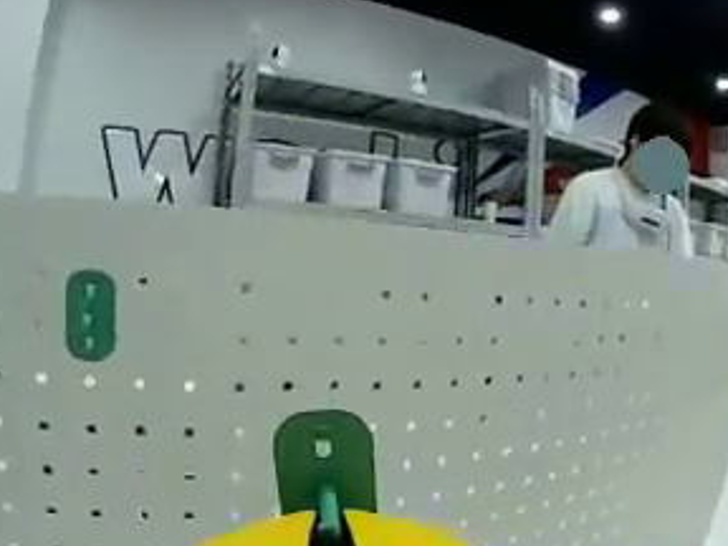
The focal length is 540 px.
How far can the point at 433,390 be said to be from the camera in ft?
1.020

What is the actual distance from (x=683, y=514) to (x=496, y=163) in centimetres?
299.8

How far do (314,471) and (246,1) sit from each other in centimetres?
297.6

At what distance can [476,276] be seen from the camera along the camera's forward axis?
316 mm

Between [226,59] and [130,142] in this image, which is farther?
[226,59]

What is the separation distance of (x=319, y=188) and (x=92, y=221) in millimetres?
2064

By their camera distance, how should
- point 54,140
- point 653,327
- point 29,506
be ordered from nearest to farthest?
point 29,506
point 653,327
point 54,140

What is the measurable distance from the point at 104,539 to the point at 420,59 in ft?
10.508

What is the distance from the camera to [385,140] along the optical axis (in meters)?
2.970

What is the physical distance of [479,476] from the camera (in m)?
0.332

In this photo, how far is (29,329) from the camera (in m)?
0.222

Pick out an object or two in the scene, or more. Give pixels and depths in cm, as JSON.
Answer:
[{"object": "green hook assembly", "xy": [324, 463], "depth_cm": 12.1}]

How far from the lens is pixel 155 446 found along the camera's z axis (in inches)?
9.88

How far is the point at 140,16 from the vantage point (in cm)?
236.5

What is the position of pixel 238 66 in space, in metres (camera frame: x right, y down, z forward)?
(-0.603, -1.013, 2.432)

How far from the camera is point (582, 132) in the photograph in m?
3.597

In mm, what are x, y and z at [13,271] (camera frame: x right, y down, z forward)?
(-168, 0, 217)

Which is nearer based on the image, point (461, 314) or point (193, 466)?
point (193, 466)
